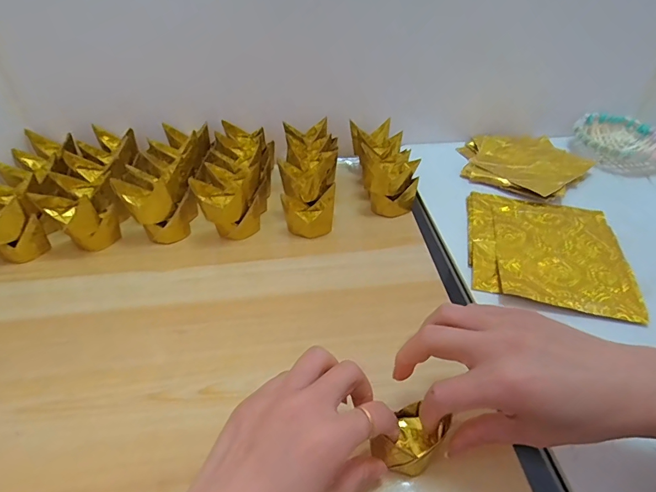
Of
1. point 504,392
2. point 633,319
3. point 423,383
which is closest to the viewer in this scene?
point 504,392

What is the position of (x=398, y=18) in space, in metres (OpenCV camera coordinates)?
(0.119, -0.381, 0.679)

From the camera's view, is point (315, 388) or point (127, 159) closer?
point (315, 388)

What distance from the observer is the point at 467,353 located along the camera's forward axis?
230mm

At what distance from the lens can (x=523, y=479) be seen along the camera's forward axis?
0.257 m

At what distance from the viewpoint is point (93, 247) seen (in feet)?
1.462

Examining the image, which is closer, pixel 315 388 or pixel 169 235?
pixel 315 388

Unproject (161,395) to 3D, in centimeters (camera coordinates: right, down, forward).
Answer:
(-12.3, 11.2, 31.3)

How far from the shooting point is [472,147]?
578 millimetres

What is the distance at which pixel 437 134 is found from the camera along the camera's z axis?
747 millimetres

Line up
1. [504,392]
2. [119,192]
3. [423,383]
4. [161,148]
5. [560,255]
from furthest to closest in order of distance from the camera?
[161,148] > [119,192] > [560,255] > [423,383] > [504,392]

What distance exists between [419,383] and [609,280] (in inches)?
8.36

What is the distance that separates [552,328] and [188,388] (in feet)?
0.851

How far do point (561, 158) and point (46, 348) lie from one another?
61.7 cm

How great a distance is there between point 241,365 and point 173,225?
0.191 meters

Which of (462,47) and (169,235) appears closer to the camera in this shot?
(169,235)

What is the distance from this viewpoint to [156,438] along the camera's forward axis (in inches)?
11.36

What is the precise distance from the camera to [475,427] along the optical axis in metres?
0.241

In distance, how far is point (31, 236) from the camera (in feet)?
1.407

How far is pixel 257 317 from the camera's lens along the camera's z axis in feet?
1.198

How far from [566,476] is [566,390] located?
0.087 meters

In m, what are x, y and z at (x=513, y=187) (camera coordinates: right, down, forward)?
(0.227, -0.072, 0.487)

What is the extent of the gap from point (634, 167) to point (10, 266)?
75.9cm
